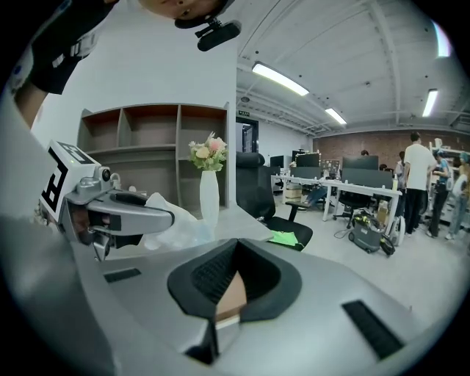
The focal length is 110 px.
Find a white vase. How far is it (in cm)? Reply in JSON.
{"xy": [209, 186], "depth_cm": 39.0}
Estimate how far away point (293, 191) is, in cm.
273.5
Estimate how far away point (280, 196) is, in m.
3.79
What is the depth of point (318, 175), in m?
1.92
